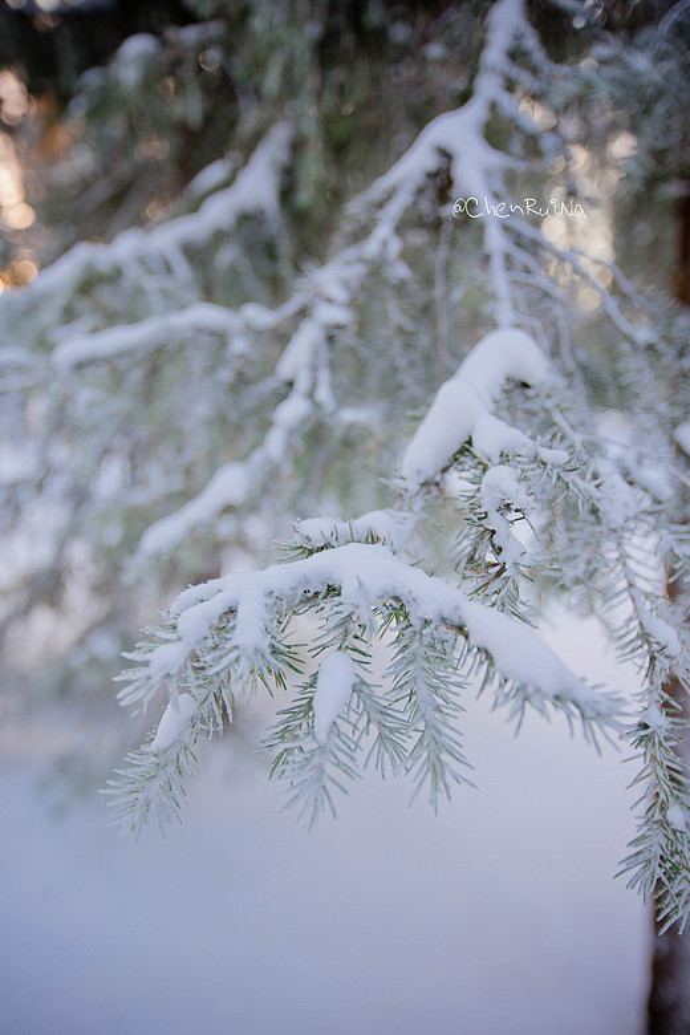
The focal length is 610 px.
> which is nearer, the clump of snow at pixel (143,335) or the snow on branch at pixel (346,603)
The snow on branch sits closer.
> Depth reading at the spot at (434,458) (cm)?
Roughly 33.5 centimetres from the viewpoint.
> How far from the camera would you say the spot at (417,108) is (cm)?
About 78.7 centimetres.
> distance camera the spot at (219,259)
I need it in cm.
Roughly 80.7 centimetres from the viewpoint.
